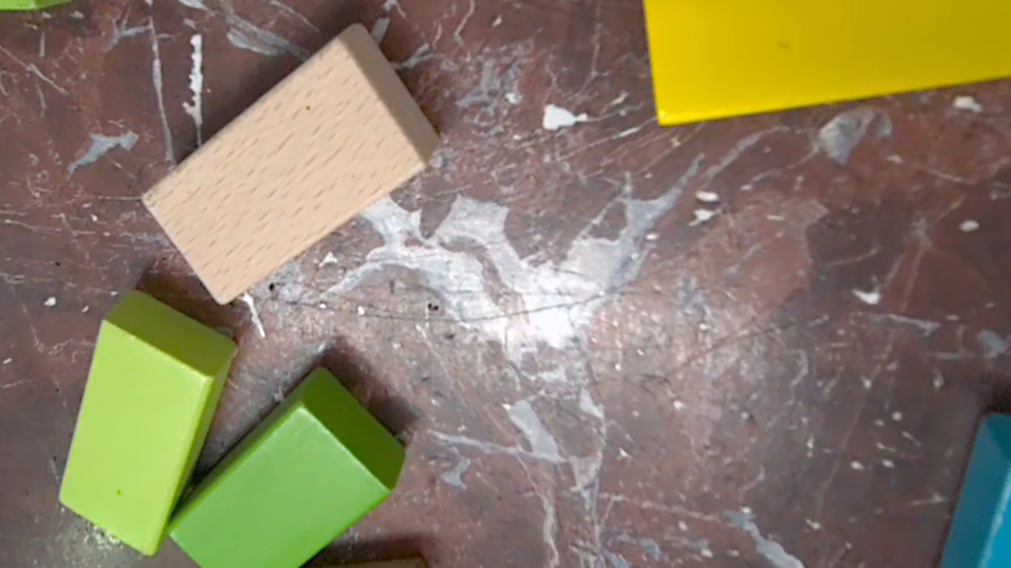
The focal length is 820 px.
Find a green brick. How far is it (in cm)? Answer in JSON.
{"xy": [306, 477], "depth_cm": 19.3}
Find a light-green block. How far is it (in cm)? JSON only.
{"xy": [160, 360], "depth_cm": 19.3}
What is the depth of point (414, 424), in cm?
19.8
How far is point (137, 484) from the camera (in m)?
0.209
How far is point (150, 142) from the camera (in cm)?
19.1
